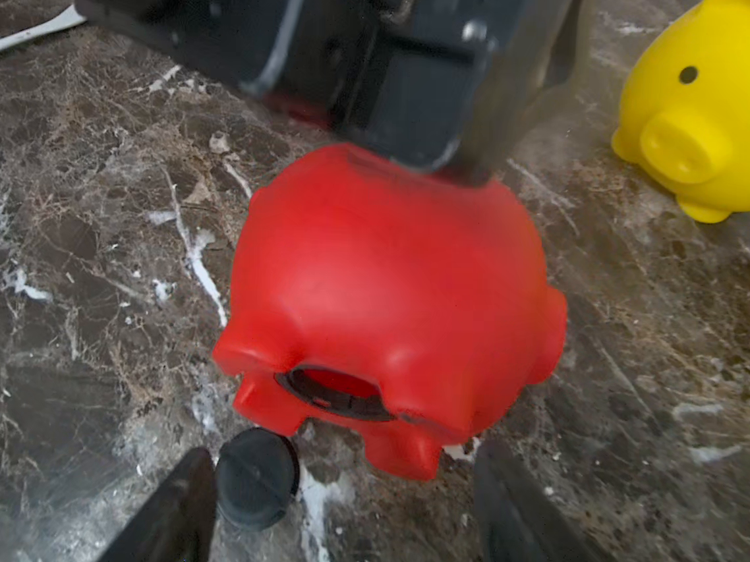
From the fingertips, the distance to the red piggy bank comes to 3cm.
